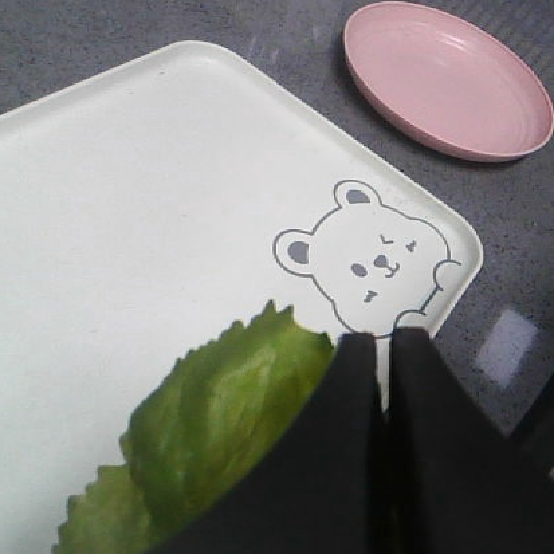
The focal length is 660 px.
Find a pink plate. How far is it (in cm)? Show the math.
Position in the image: (444, 82)
Endpoints: (343, 32), (550, 135)
Size in the image = √((550 − 343)² + (135 − 32)²) = 231 px
Real size ≈ 19.4 cm
Depth = focal length × real size ÷ size in the image = 660 × 19.4 ÷ 231 = 55.4 cm
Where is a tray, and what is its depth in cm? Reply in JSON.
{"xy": [171, 195], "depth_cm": 39.8}
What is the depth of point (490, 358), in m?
0.41
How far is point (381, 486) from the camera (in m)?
0.10
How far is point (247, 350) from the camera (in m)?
0.13
